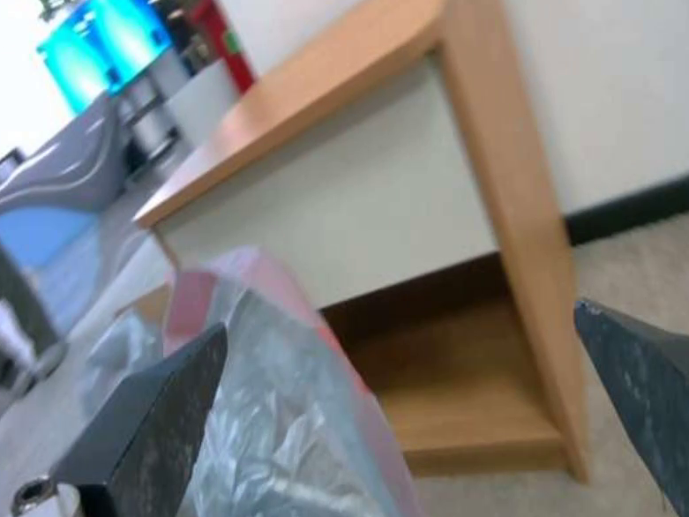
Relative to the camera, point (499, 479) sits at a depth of 55.4 centimeters.
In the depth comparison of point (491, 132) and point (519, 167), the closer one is point (491, 132).
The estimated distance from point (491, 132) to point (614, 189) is 41.6 centimeters.
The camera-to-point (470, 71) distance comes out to 35.8 centimeters.
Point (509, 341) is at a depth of 60.2 centimeters.
